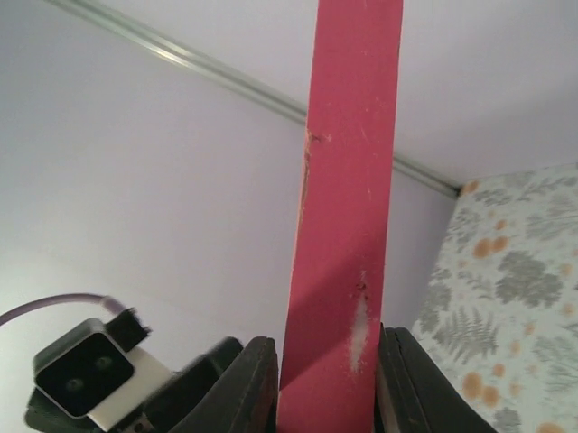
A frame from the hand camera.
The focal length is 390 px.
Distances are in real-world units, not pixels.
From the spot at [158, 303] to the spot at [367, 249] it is 0.72 m.
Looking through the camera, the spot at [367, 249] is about 0.08 m away.
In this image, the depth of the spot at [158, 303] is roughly 0.74 m.
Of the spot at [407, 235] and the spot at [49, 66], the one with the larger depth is the spot at [407, 235].
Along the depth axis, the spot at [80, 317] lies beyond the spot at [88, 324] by 0.45 m.
